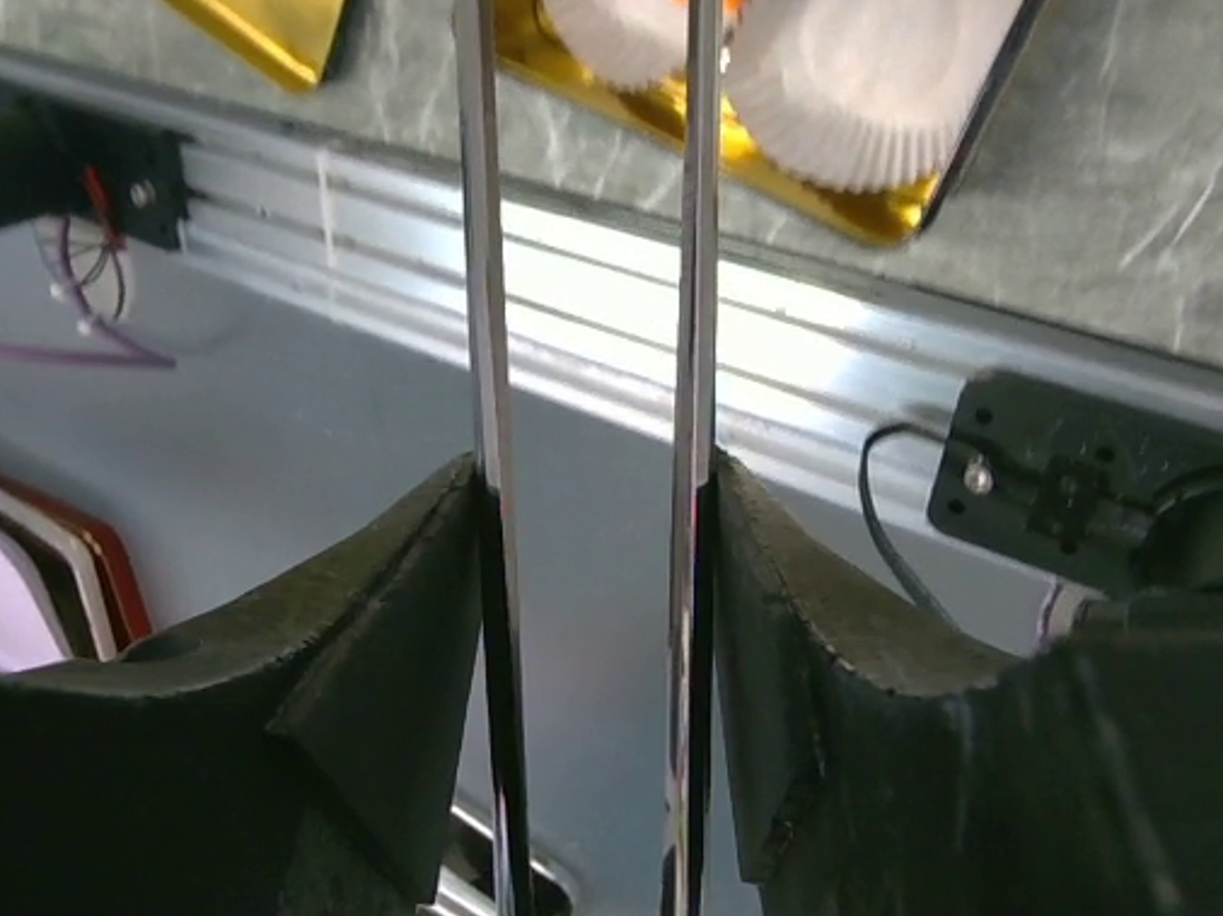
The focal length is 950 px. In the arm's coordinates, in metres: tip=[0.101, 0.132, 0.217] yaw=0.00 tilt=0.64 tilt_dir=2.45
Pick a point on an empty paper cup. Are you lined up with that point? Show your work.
Empty paper cup: at (878, 22)
Going straight down, the gripper lands at: (921, 168)
Offset right in the picture: about -0.024 m
Offset up in the picture: about 0.040 m
Picture right, in the arm's axes = (cos(yaw), sin(yaw)) = (cos(0.00), sin(0.00)) = (1.000, 0.000)
Picture up, in the arm's axes = (-sin(yaw), cos(yaw)) = (0.000, 1.000)
Move = offset right * picture right + offset up * picture up = -0.024 * (1.000, 0.000) + 0.040 * (0.000, 1.000) = (-0.024, 0.040) m
Target = tip + move = (0.101, 0.132) + (-0.024, 0.040) = (0.077, 0.172) m
Length of the move = sqrt((-0.024)^2 + 0.040^2) = 0.047 m
Lined up (within 0.02 m)? 0.047 >= 0.02, so no
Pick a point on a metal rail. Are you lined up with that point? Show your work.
Metal rail: at (636, 300)
Going straight down, the gripper lands at: (921, 168)
Offset right in the picture: about -0.113 m
Offset up in the picture: about -0.078 m
Picture right, in the arm's axes = (cos(yaw), sin(yaw)) = (cos(0.00), sin(0.00)) = (1.000, 0.000)
Picture up, in the arm's axes = (-sin(yaw), cos(yaw)) = (0.000, 1.000)
Move = offset right * picture right + offset up * picture up = -0.113 * (1.000, 0.000) + (-0.078) * (0.000, 1.000) = (-0.113, -0.078) m
Target = tip + move = (0.101, 0.132) + (-0.113, -0.078) = (-0.012, 0.054) m
Length of the move = sqrt((-0.113)^2 + (-0.078)^2) = 0.137 m
Lined up (within 0.02 m)? 0.137 >= 0.02, so no
